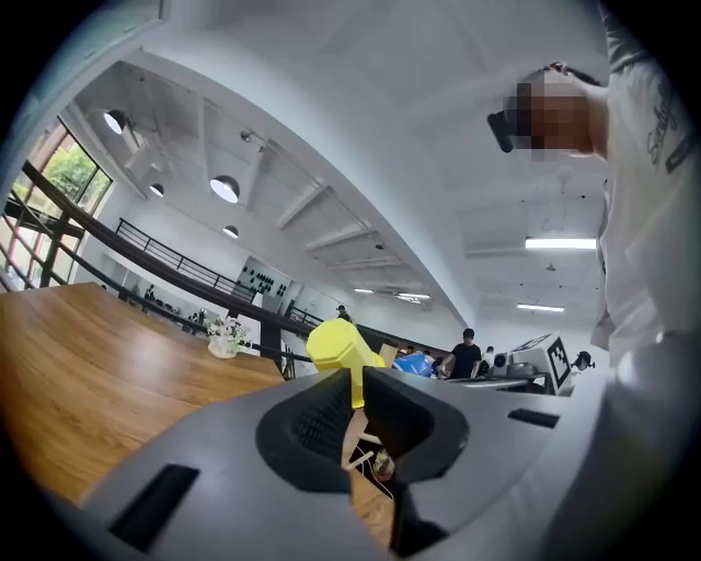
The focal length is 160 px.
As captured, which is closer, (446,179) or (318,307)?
(446,179)

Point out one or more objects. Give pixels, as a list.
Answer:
- yellow cup [336, 344]

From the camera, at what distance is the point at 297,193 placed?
397.8cm

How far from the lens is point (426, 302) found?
6.000 metres

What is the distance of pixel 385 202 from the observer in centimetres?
157.2

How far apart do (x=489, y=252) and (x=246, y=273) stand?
8605 millimetres

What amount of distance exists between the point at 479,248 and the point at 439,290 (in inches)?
63.61

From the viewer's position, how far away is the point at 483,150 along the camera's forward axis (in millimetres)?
1513

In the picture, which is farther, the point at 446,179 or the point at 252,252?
the point at 252,252

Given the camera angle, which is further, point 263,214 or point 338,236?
point 263,214

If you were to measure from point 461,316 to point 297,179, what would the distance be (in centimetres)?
500.4

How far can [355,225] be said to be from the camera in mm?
4418

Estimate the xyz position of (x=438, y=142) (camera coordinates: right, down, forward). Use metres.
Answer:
(1.194, -1.916, 1.727)

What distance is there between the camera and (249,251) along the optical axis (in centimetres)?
581.1

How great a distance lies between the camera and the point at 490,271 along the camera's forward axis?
3430 millimetres

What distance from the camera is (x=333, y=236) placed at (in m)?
5.166

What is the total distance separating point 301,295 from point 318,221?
3485 mm

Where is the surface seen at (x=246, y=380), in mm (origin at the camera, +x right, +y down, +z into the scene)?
(-392, 371, 503)
